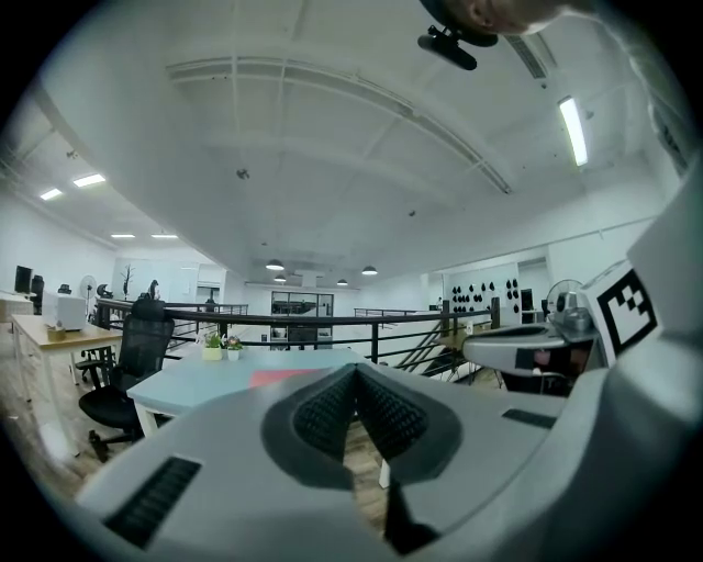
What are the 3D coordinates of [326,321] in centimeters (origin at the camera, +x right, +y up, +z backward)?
(-21.9, -33.7, -142.9)

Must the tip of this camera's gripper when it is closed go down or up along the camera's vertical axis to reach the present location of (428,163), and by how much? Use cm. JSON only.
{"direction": "up", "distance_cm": 216.5}

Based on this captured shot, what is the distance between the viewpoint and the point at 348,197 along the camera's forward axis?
3.356 meters

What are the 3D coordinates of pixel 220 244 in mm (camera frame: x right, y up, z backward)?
(-3212, 953, -3370)

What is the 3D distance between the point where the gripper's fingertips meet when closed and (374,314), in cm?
721.7

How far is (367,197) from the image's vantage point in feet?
11.028

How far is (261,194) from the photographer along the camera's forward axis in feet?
9.970

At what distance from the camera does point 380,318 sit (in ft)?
5.377

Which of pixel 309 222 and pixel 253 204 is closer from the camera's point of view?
pixel 253 204

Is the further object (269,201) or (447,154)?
(269,201)

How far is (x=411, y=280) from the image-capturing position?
5.472 m

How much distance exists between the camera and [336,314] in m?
8.255

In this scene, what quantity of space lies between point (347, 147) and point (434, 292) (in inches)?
197.21

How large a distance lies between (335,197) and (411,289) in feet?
12.482

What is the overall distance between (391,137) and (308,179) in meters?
1.669

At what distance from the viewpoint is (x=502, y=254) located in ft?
8.575

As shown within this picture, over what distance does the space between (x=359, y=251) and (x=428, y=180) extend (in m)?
3.638

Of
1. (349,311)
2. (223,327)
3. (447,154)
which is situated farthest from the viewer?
(349,311)

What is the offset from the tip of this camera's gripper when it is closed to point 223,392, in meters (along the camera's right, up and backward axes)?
(-0.506, -0.373, -0.367)

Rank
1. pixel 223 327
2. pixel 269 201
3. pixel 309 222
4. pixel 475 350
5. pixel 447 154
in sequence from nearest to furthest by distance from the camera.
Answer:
pixel 475 350
pixel 223 327
pixel 447 154
pixel 269 201
pixel 309 222

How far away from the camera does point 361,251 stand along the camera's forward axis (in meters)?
6.042

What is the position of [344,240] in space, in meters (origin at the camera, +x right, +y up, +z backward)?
(-0.237, 1.377, -5.281)

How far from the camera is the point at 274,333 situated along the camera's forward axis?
23.679ft

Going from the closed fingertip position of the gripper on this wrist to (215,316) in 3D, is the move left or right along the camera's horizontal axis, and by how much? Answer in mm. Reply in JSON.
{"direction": "left", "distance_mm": 1087}

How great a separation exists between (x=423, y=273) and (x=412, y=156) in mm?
3515

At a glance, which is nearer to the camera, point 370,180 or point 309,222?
point 370,180

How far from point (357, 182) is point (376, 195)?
0.558 metres
